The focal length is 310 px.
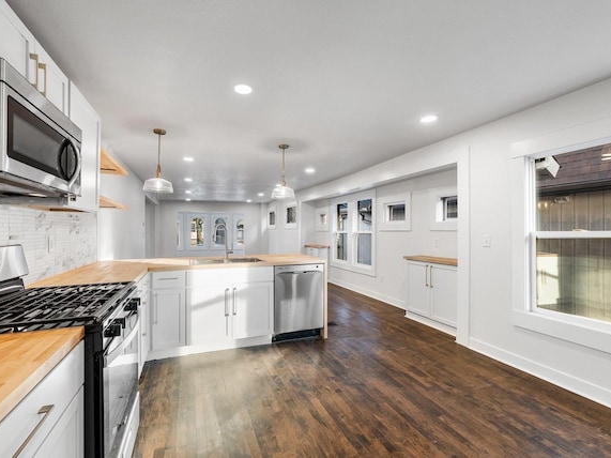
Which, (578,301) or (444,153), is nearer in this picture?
(578,301)

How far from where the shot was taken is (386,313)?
483cm

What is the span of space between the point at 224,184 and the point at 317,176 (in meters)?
2.32

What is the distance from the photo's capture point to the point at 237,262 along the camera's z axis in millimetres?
3446

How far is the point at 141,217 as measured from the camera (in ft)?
21.8

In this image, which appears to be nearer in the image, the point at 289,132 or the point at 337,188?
the point at 289,132

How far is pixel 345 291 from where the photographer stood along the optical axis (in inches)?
255

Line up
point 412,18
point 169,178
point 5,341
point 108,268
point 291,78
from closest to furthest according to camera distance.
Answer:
point 5,341 → point 412,18 → point 291,78 → point 108,268 → point 169,178

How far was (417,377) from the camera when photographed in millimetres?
2727

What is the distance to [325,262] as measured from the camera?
3.71 metres

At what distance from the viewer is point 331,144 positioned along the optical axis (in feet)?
13.1

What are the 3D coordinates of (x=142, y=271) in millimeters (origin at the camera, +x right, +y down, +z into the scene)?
(-1436, 374, 2749)

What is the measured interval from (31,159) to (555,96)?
356cm

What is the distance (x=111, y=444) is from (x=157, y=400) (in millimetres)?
1060

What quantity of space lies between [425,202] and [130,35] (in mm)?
4195

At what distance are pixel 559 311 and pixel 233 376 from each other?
289cm

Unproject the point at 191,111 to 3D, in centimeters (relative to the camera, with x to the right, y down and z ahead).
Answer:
(-105, -108, 287)

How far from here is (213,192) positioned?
8.43 metres

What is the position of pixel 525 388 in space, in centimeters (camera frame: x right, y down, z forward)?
(177, 129, 255)

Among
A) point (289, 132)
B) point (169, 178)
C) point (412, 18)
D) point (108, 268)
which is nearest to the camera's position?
point (412, 18)

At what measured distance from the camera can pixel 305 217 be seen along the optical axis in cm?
831

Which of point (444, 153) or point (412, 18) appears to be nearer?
point (412, 18)

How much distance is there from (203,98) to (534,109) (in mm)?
2884
